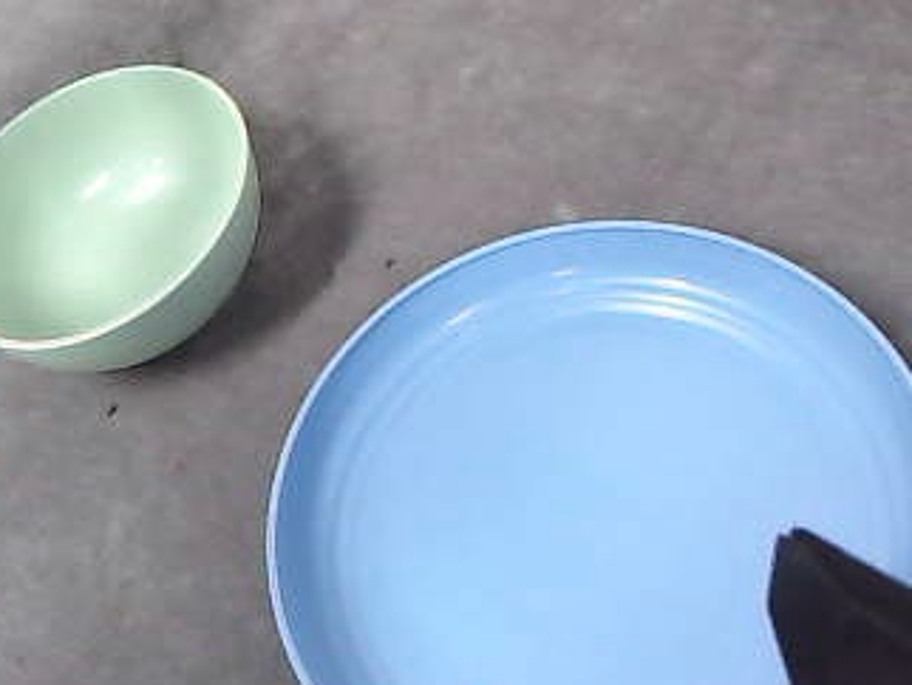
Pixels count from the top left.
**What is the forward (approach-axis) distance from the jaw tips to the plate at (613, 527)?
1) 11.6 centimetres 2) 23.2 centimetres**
2) 23.2 centimetres

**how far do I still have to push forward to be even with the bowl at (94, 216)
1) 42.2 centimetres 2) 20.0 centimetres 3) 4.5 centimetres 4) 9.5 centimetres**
1) 42.2 centimetres

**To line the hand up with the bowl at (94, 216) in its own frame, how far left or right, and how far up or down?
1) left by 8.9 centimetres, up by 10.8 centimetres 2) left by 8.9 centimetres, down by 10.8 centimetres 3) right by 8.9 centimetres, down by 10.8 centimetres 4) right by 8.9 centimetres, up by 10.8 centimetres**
2) left by 8.9 centimetres, down by 10.8 centimetres

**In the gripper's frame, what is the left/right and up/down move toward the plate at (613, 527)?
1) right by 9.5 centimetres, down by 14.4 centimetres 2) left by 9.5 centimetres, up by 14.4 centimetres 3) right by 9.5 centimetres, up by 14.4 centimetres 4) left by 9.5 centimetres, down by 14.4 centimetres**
1) right by 9.5 centimetres, down by 14.4 centimetres

